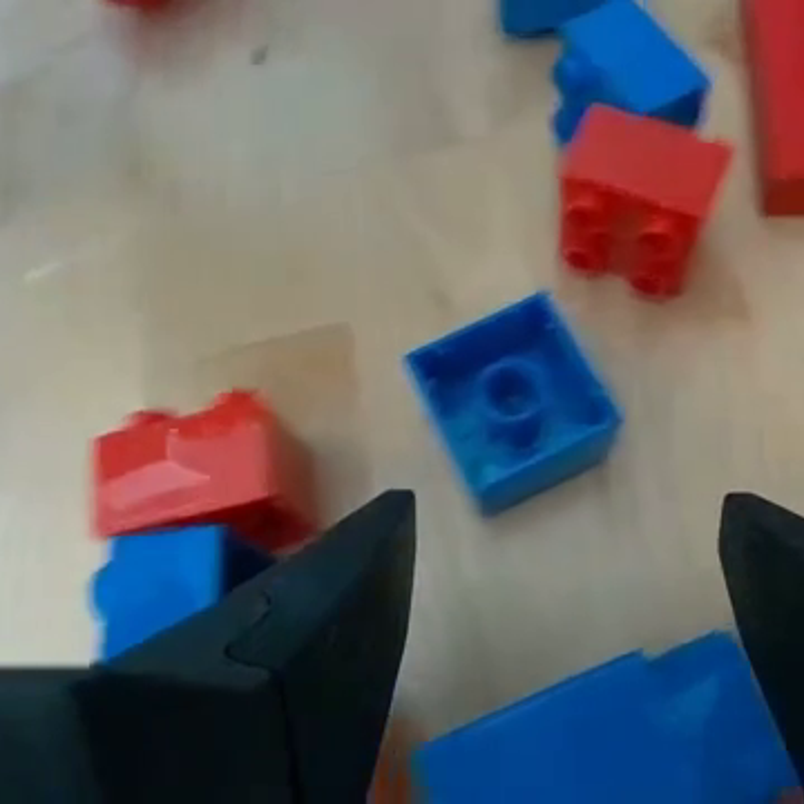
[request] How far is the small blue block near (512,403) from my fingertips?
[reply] The gap between the jaw tips and the small blue block near (512,403) is about 4.0 centimeters.
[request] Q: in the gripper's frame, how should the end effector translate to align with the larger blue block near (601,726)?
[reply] The planar move that aligns the end effector with the larger blue block near (601,726) is 0.4 centimeters right and 2.6 centimeters down.
